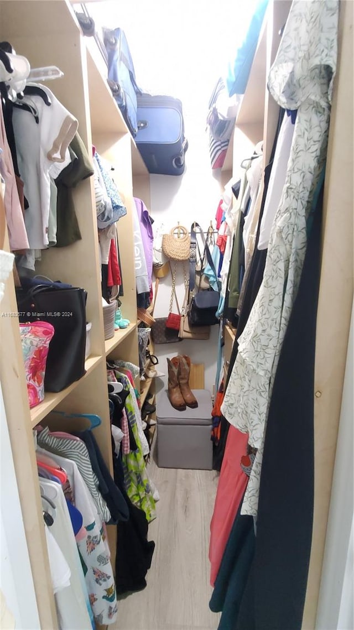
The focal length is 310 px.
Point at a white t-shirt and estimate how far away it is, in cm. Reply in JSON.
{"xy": [41, 159], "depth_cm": 83.1}
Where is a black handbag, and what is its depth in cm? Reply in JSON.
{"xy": [64, 330], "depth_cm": 87.8}
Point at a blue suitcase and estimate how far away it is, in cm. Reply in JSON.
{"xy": [121, 76], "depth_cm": 132.2}
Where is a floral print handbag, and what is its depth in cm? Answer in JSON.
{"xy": [35, 357], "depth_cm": 78.7}
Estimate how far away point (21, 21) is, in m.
0.901
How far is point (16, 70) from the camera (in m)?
0.724
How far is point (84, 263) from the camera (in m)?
1.083
